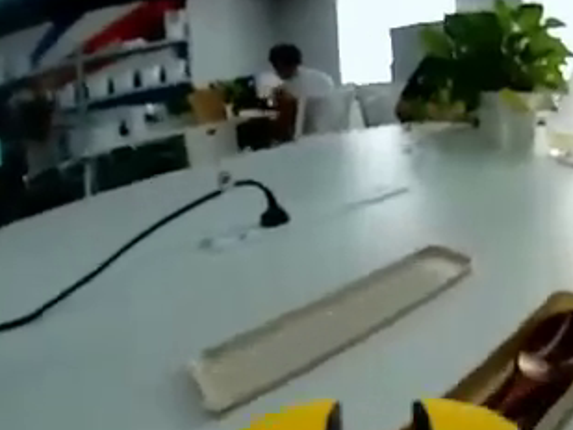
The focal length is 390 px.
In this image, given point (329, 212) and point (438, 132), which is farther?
point (438, 132)

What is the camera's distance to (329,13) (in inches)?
156.65

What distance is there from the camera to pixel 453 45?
0.860 meters

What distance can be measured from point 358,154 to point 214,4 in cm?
470.5

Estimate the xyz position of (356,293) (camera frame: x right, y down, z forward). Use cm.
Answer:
(5.5, 6.2, 29.9)

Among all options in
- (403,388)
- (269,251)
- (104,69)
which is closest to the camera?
(403,388)

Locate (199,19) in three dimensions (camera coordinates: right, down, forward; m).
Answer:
(-1.249, -2.488, 4.514)

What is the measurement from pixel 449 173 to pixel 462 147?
254 millimetres

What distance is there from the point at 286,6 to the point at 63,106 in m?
3.076

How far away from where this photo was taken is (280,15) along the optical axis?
4.843m

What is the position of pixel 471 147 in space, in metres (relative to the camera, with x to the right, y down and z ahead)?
(0.409, -0.157, 0.790)

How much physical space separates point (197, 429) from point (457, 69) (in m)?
0.922

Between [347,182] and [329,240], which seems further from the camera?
[347,182]

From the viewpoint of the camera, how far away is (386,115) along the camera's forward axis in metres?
1.747

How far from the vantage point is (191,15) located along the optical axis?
14.644 feet

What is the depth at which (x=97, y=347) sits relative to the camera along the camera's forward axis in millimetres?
277

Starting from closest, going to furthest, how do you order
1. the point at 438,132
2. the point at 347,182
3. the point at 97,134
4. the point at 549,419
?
the point at 549,419
the point at 347,182
the point at 438,132
the point at 97,134

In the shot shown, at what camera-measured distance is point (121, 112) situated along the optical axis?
424.3cm

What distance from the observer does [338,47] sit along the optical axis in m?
3.989

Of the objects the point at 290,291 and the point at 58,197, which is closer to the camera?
the point at 290,291

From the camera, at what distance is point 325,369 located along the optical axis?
220mm

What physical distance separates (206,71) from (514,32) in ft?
14.590

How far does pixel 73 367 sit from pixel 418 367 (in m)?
0.254
